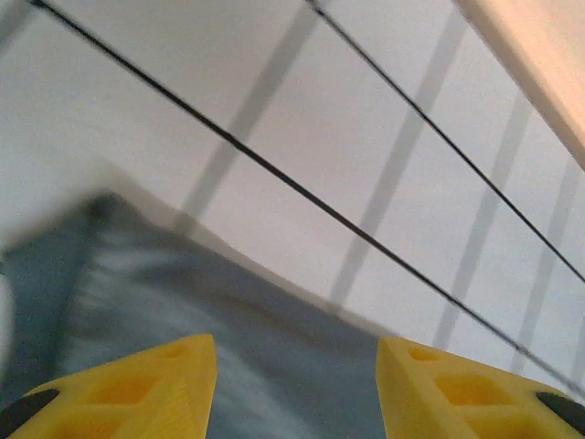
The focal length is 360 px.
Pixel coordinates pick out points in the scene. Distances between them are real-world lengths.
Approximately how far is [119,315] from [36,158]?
2.90 inches

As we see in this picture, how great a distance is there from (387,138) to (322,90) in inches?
2.18

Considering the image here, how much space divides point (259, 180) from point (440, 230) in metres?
0.143

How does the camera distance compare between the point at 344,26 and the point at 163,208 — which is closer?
the point at 163,208

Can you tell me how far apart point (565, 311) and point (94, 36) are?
1.396 feet

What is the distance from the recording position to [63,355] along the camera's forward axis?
0.487 feet

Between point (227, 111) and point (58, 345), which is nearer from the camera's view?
point (58, 345)

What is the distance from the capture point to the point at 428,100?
0.255 m

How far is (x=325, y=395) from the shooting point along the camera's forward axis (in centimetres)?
21.0

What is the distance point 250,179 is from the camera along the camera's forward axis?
0.190 meters

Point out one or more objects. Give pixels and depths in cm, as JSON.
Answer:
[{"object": "table", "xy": [320, 137], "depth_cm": 21.1}]

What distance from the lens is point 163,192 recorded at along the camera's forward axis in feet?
0.555

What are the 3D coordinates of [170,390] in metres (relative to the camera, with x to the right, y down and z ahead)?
(-0.022, 0.030, 0.065)

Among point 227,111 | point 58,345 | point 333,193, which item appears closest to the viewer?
point 58,345

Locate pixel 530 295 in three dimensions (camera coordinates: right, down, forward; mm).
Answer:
(209, 65, 313)

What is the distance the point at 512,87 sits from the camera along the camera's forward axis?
1.001ft

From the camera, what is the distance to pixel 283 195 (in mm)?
199

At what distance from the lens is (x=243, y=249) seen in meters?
0.188
